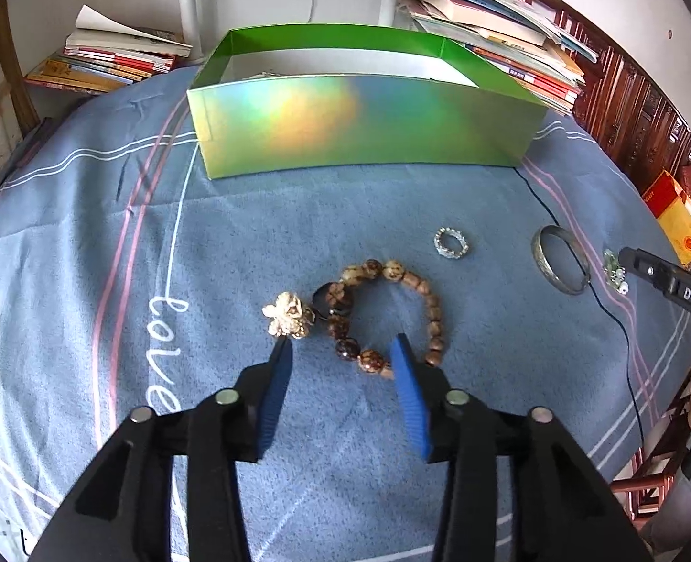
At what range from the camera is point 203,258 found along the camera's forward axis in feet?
0.508

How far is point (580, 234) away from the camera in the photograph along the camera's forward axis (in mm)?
198

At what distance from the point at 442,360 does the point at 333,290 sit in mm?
65

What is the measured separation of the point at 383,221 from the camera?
18.1 centimetres

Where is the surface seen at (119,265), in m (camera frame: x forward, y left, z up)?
(0.146, 0.143, 0.008)

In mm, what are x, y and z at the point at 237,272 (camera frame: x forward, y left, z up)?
(153, 59, 4)

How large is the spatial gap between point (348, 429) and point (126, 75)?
527 mm

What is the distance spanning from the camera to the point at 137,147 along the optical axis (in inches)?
8.23

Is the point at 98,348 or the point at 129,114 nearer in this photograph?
the point at 98,348

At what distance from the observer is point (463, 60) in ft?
0.842

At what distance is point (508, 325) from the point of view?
0.490 ft

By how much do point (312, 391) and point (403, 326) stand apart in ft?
0.181

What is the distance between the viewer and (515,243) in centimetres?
18.3

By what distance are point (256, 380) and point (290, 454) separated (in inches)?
1.98

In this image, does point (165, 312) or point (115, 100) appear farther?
point (115, 100)

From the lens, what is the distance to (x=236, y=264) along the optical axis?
155 mm
